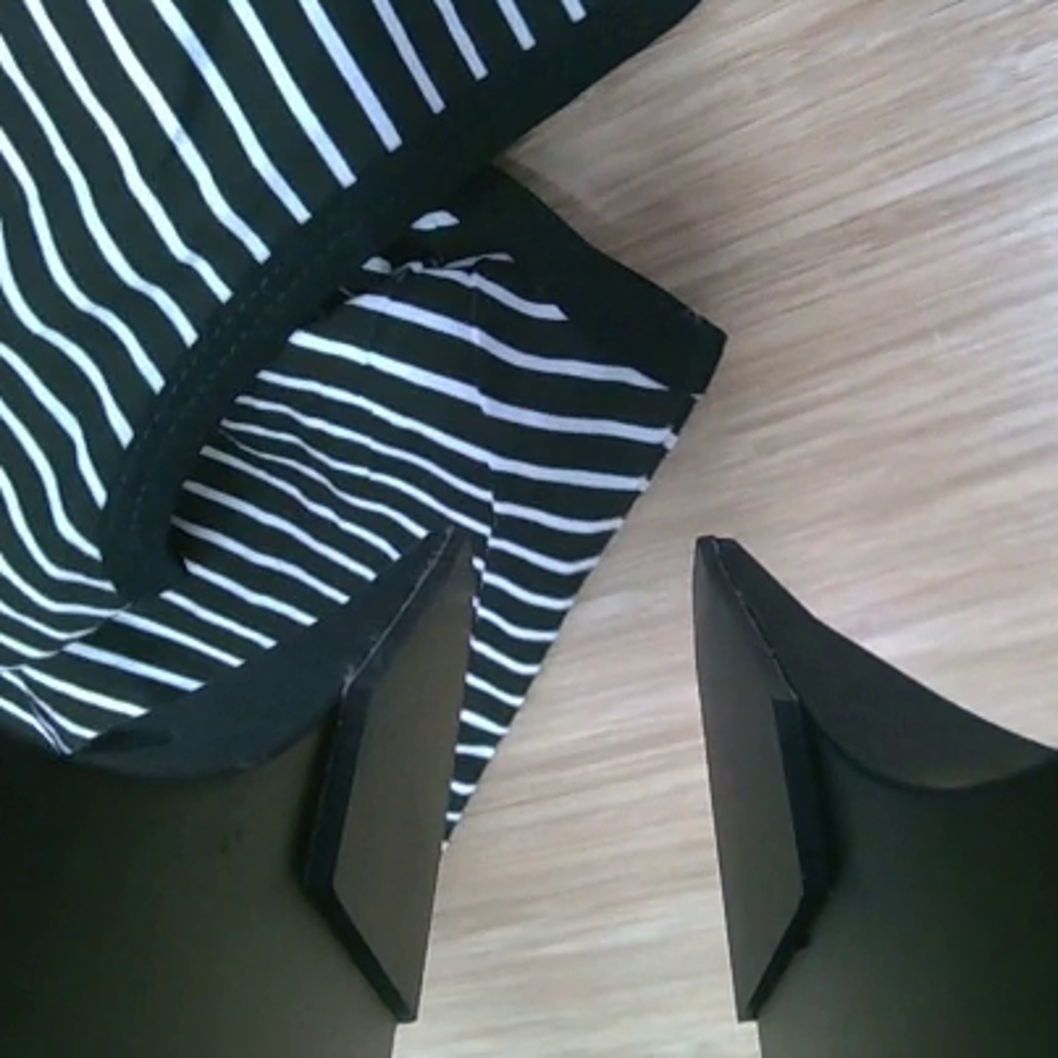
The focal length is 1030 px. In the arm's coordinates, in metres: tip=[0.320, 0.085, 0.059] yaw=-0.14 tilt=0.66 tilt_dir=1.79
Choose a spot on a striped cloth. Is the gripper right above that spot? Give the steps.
Striped cloth: pixel (61, 98)
Where the gripper would land: (632, 477)
Gap right in the picture ≈ -0.086 m
Gap up in the picture ≈ 0.064 m
Picture right, in the arm's axes = (cos(yaw), sin(yaw)) = (cos(-0.14), sin(-0.14)) = (0.990, -0.140)
Picture up, in the arm's axes = (-sin(yaw), cos(yaw)) = (0.140, 0.990)
Move = gap right * picture right + gap up * picture up = -0.086 * (0.990, -0.140) + 0.064 * (0.140, 0.990) = (-0.076, 0.075) m
Target = tip + move = (0.320, 0.085) + (-0.076, 0.075) = (0.244, 0.160) m
Length of the move = sqrt((-0.076)^2 + 0.075^2) = 0.107 m
Lined up (within 0.02 m)? 0.107 >= 0.02, so no
